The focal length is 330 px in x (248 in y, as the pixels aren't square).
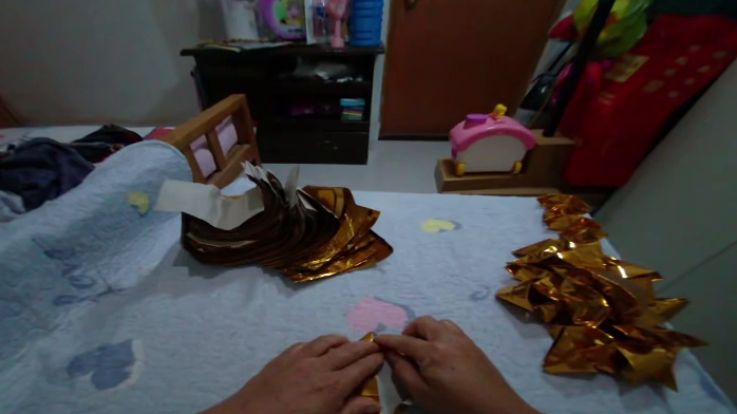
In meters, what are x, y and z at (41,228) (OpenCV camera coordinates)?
(-0.386, 0.031, 0.350)

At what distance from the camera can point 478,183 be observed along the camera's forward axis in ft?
3.963

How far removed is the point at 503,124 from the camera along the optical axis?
3.662 feet

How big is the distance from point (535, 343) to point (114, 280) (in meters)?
0.551

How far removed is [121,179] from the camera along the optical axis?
19.28 inches

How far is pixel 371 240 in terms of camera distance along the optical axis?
44.8 centimetres

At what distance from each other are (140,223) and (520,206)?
0.640 meters

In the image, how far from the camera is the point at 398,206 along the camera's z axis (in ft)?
1.919

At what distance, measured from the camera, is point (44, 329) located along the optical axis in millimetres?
311

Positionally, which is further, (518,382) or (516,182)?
(516,182)

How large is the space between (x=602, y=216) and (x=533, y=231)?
2.411 feet

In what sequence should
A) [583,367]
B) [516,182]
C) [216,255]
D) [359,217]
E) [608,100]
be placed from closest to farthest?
1. [583,367]
2. [216,255]
3. [359,217]
4. [608,100]
5. [516,182]

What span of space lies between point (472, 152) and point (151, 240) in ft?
3.137

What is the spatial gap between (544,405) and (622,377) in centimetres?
8.8

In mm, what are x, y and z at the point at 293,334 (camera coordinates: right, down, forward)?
(-79, 179, 313)

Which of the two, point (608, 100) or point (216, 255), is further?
point (608, 100)

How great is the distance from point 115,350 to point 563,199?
2.296ft

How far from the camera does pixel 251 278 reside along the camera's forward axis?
400 millimetres

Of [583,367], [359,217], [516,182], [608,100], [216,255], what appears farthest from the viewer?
[516,182]

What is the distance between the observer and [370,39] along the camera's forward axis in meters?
1.716

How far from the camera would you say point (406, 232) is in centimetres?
50.8

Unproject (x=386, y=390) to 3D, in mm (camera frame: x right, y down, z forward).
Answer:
(17, 216, 257)
